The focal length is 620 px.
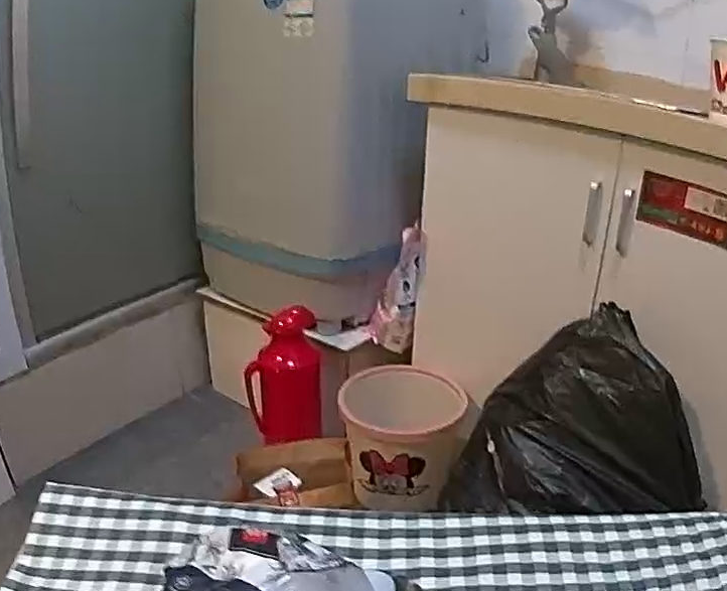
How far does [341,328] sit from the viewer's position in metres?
1.254

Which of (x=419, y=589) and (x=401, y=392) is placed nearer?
(x=419, y=589)

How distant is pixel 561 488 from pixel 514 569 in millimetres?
495

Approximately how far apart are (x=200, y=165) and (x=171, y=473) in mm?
676

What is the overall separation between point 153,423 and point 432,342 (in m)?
0.732

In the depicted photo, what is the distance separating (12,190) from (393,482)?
946 mm

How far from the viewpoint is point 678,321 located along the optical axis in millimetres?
854

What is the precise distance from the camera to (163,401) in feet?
4.940

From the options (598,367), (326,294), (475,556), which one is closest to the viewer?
(475,556)

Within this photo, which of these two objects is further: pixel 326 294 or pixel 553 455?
pixel 326 294

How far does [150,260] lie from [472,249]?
0.752m

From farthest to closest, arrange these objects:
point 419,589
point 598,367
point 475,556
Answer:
point 598,367
point 475,556
point 419,589

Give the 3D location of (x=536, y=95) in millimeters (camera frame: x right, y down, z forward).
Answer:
(254, -319, 903)

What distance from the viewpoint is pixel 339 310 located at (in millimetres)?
1234

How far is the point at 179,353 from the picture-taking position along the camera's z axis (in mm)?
1512

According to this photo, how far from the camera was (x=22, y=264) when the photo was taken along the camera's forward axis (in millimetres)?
1155

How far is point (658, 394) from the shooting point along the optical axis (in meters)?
0.789

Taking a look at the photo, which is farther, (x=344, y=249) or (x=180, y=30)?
(x=180, y=30)

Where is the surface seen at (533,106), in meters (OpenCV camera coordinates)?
(0.251, -0.303, 0.913)

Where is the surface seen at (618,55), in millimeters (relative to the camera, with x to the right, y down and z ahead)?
(518, -540, 1188)

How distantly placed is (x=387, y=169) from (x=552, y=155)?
33.6cm

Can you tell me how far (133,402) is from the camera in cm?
143.6

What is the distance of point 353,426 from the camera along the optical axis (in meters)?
1.063
